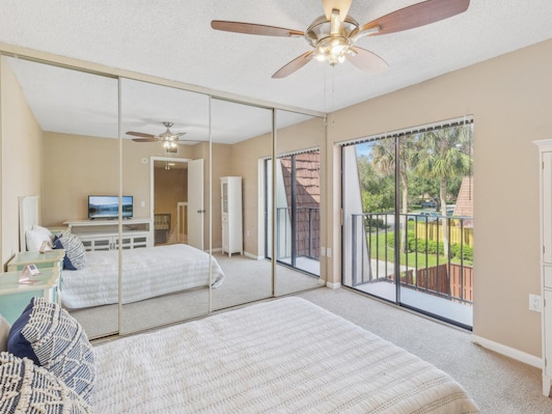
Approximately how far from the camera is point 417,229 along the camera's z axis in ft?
11.6

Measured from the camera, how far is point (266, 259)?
13.5 ft

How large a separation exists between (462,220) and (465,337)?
1146mm

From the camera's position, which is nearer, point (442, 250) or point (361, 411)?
point (361, 411)

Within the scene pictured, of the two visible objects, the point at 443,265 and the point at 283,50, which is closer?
the point at 283,50

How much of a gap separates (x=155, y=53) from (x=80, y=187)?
136 centimetres

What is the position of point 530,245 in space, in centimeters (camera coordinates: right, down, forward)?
(201, 30, 227)

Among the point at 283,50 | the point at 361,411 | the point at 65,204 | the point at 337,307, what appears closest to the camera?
the point at 361,411

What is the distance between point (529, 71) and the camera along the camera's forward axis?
7.31 feet

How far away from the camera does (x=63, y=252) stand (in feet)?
9.06

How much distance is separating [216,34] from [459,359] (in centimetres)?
313

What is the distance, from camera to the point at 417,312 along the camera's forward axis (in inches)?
127

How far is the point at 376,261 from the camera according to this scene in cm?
413

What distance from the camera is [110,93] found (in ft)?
9.70

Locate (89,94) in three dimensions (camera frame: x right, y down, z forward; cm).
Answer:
(-176, -107, 299)

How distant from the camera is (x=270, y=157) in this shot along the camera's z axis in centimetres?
405

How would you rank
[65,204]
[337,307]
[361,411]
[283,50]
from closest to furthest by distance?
[361,411] < [283,50] < [65,204] < [337,307]

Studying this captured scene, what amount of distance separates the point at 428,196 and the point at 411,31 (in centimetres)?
178

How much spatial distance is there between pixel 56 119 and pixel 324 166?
9.92 ft

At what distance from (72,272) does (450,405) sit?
3154 mm

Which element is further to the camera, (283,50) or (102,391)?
(283,50)

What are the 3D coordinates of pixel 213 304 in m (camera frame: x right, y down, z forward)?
(-0.70, 1.10, 3.50)

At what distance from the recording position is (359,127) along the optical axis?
3.75 m
